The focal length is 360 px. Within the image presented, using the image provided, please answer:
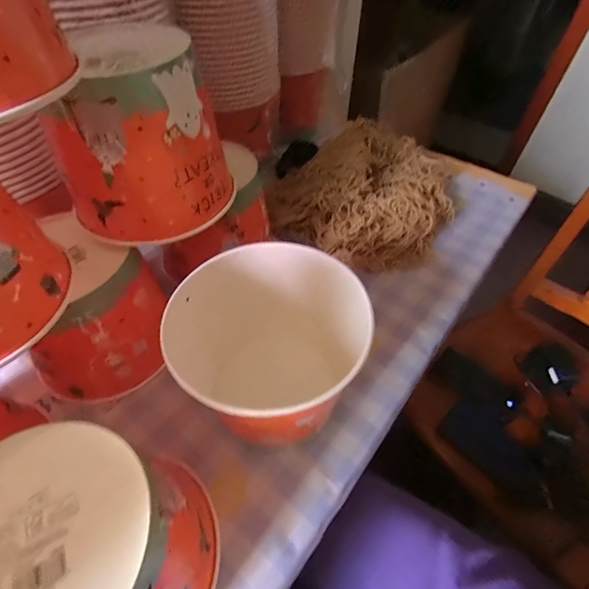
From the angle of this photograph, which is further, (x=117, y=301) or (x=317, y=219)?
(x=317, y=219)

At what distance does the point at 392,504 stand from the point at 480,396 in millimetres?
365

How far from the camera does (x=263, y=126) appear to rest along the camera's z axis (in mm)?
561

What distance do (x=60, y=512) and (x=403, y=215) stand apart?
1.543 ft

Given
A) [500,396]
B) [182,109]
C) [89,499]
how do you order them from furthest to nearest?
[500,396], [182,109], [89,499]

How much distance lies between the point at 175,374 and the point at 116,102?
195mm

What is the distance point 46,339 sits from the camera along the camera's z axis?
0.31 metres

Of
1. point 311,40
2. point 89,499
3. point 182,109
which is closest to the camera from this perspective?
point 89,499

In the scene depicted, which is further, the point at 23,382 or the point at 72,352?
the point at 23,382

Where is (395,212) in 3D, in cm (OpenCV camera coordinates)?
(14.1, -11.4, 49.7)

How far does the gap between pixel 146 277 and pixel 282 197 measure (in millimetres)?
271

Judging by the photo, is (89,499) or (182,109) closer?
(89,499)

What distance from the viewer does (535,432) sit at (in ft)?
2.09

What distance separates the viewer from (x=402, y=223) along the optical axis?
1.619 ft

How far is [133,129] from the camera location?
265 mm

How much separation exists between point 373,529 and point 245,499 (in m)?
0.22

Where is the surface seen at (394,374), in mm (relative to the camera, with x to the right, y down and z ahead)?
(112, 90, 401)

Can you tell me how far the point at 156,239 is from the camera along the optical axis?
33.4cm

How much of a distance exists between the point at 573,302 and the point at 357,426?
0.70 meters

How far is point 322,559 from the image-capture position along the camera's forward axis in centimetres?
44.1

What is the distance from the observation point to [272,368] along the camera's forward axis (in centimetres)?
40.2

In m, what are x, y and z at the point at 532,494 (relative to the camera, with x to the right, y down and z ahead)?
(0.388, 0.326, 0.582)

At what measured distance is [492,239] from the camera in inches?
21.78
